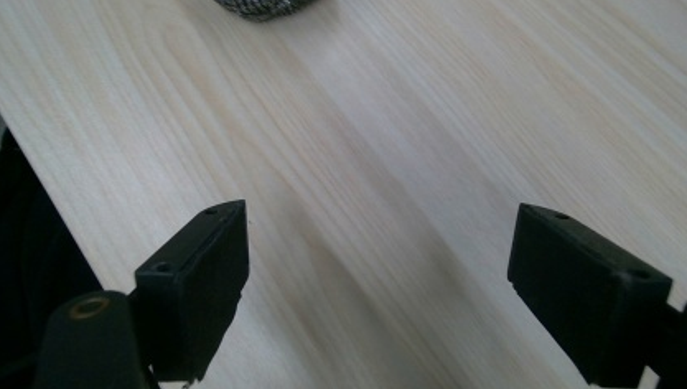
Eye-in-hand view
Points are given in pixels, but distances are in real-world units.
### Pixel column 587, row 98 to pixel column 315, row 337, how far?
approx. 13.6 cm

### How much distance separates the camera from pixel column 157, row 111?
approx. 13.9 cm

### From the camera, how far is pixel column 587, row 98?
approx. 13.7 cm

